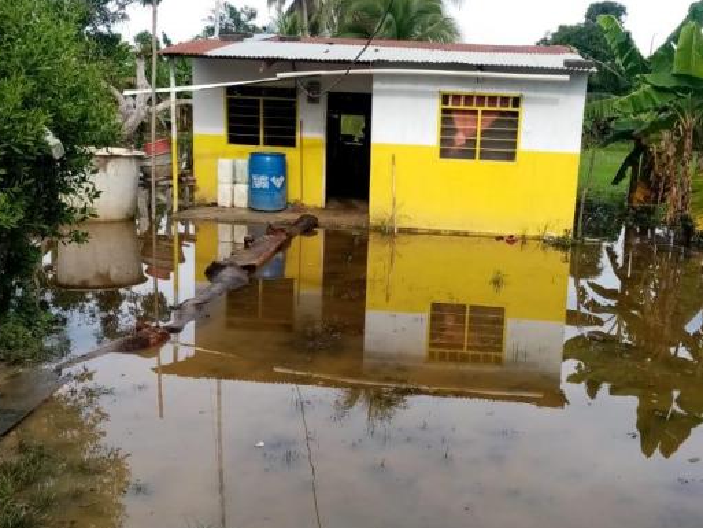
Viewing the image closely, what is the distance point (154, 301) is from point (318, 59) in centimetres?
597

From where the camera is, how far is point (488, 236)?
508 inches

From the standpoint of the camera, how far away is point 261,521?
13.3ft

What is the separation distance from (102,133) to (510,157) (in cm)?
759

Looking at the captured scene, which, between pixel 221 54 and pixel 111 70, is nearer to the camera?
pixel 221 54

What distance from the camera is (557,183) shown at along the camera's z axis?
501 inches

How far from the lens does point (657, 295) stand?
9295mm

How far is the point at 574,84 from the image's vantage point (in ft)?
40.7

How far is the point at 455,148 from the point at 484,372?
7.14 metres

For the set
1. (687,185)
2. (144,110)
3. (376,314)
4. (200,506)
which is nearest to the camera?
(200,506)

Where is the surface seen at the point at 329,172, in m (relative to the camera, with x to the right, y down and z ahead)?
(-0.49, -2.12, 17.57)

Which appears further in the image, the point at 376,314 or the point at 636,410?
the point at 376,314

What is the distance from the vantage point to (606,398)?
19.5ft

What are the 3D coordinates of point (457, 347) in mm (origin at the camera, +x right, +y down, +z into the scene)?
(1018, 805, 7212)

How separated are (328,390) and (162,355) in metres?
1.62

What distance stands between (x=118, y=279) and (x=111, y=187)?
4056mm

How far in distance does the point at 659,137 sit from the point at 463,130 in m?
3.72

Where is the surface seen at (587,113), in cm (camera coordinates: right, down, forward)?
(477, -305, 1503)

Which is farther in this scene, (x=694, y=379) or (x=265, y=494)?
(x=694, y=379)

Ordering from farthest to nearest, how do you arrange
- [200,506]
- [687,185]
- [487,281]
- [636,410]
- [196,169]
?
[196,169]
[687,185]
[487,281]
[636,410]
[200,506]

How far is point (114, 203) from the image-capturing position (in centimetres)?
1332

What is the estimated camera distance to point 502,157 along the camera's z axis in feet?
42.5

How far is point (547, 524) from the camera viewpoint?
13.3 ft
